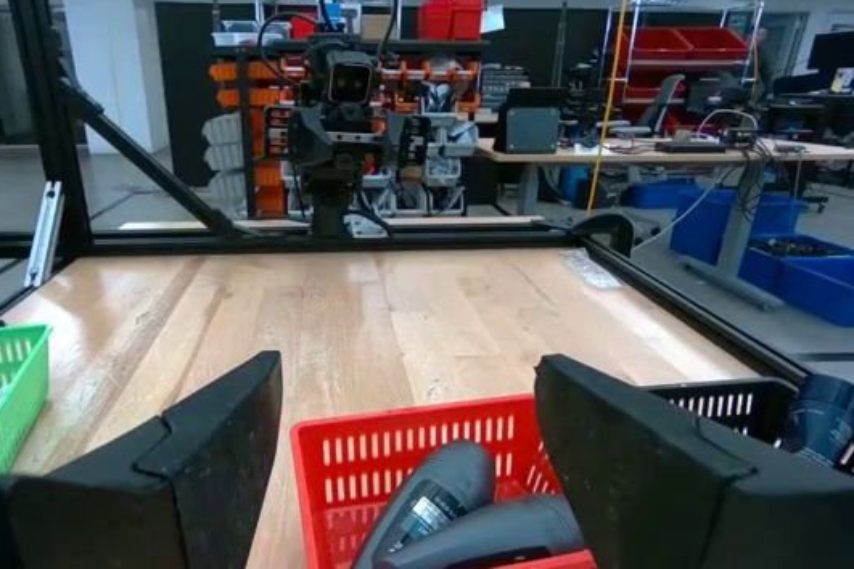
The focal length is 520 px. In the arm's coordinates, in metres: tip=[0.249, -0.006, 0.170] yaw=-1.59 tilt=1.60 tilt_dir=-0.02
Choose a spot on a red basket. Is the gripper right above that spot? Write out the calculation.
Red basket: at (361, 450)
Spot straight below the gripper: below the picture
Error right in the picture: about -0.010 m
Error up in the picture: about 0.151 m
Picture right, in the arm's axes = (cos(yaw), sin(yaw)) = (cos(-1.59), sin(-1.59)) = (-0.019, -1.000)
Picture up, in the arm's axes = (-sin(yaw), cos(yaw)) = (1.000, -0.019)
Move = error right * picture right + error up * picture up = -0.010 * (-0.019, -1.000) + 0.151 * (1.000, -0.019) = (0.151, 0.007) m
Target = tip + move = (0.249, -0.006) + (0.151, 0.007) = (0.400, 0.001) m
Length of the move = sqrt(0.151^2 + 0.007^2) = 0.151 m
Lined up (within 0.02 m)? 0.151 >= 0.02, so no
